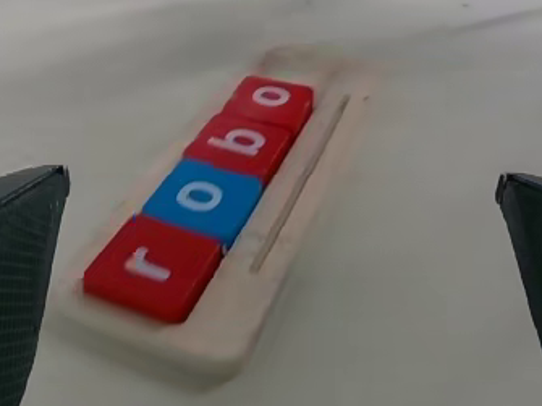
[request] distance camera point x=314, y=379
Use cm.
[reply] It's about 17.9 centimeters away.
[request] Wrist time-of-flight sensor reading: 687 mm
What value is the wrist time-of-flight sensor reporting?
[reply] The wrist time-of-flight sensor is reporting 687 mm.
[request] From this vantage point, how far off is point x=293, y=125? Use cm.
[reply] Its depth is about 24.5 centimeters.
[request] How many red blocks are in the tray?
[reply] Three red blocks
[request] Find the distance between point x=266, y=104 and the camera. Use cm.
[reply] Maybe 25.6 centimeters.
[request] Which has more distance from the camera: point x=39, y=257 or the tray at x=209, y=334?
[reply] The tray at x=209, y=334, it's more distant.
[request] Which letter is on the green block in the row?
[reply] No green block; the blue one has an "o"
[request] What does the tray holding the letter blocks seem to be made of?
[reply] The tray seems to be made of light-coloured wood.
